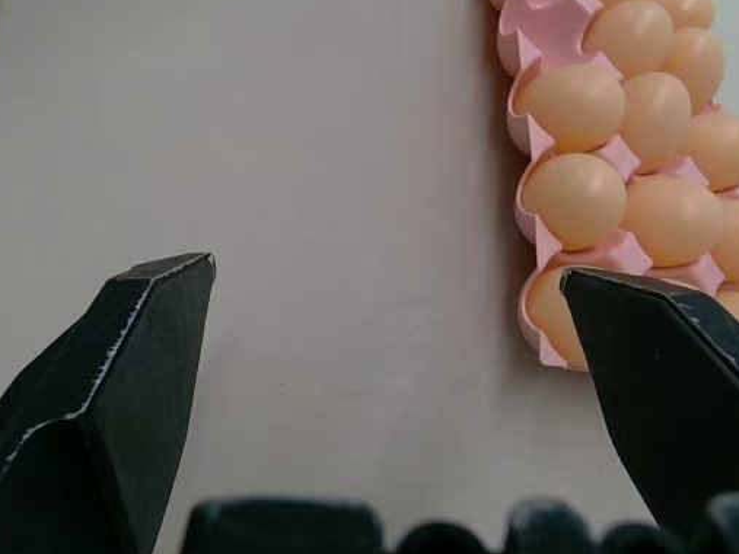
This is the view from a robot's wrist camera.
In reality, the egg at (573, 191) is 4 centimetres wide.
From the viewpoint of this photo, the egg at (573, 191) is 23 centimetres away.
